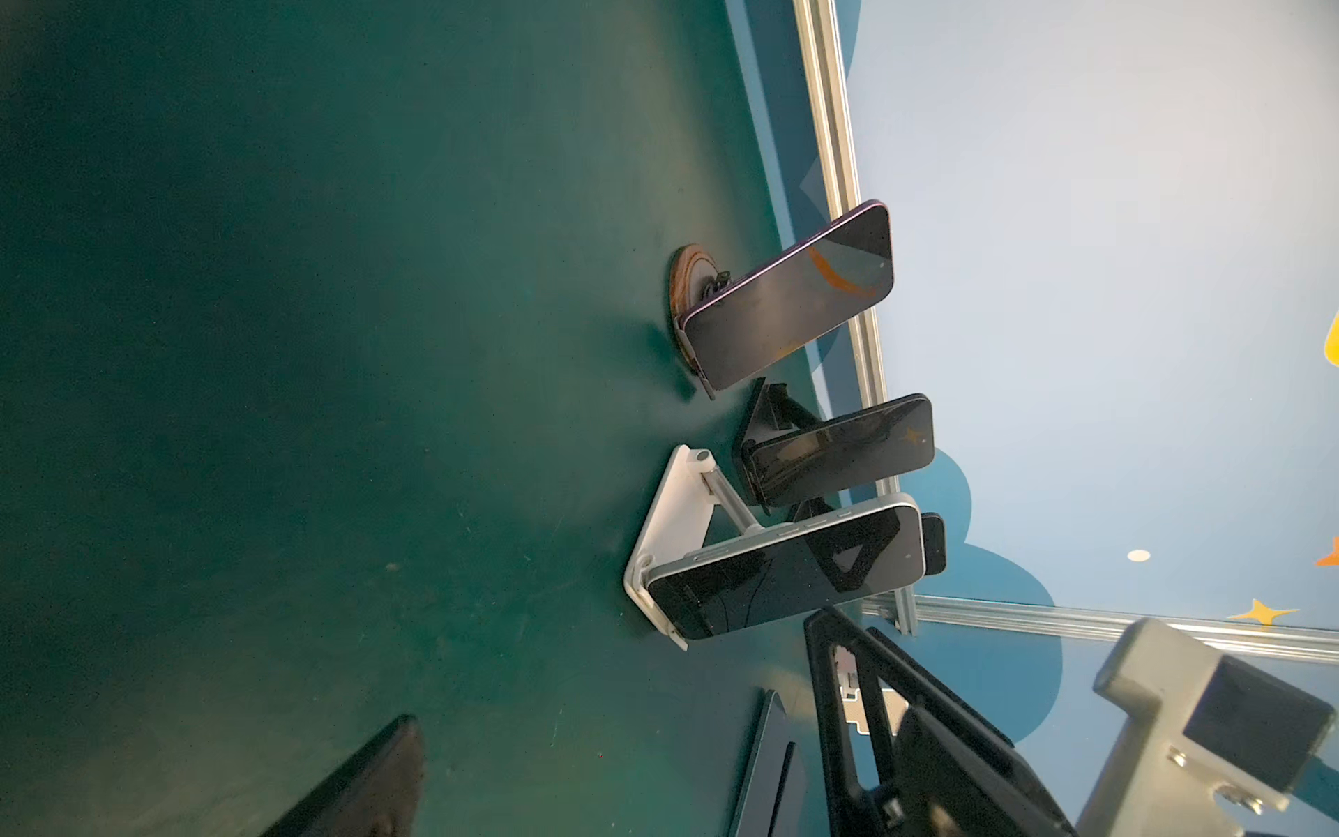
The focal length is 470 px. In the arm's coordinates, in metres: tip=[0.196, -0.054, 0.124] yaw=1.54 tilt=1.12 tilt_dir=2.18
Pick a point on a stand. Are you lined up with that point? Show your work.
Stand: pixel (667, 529)
Spot straight below the gripper: (370, 630)
Error right in the image ≈ 0.165 m
Error up in the image ≈ 0.021 m
Image right, in the arm's axes = (cos(yaw), sin(yaw)) = (cos(1.54), sin(1.54)) = (0.031, 1.000)
Image up, in the arm's axes = (-sin(yaw), cos(yaw)) = (-1.000, 0.031)
Move = error right × image right + error up × image up = 0.165 × (0.031, 1.000) + 0.021 × (-1.000, 0.031) = (-0.016, 0.166) m
Target = tip + move = (0.196, -0.054) + (-0.016, 0.166) = (0.180, 0.112) m
Distance to move = √((-0.016)² + 0.166²) = 0.167 m
Lined up (within 0.02 m)? 0.167 ≥ 0.02, so no
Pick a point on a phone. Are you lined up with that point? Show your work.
Phone: pixel (783, 572)
Spot straight below the gripper: (370, 630)
Error right in the image ≈ 0.168 m
Error up in the image ≈ 0.001 m
Image right, in the arm's axes = (cos(yaw), sin(yaw)) = (cos(1.54), sin(1.54)) = (0.031, 1.000)
Image up, in the arm's axes = (-sin(yaw), cos(yaw)) = (-1.000, 0.031)
Move = error right × image right + error up × image up = 0.168 × (0.031, 1.000) + 0.001 × (-1.000, 0.031) = (0.004, 0.168) m
Target = tip + move = (0.196, -0.054) + (0.004, 0.168) = (0.200, 0.114) m
Distance to move = √(0.004² + 0.168²) = 0.168 m
Lined up (within 0.02 m)? 0.168 ≥ 0.02, so no
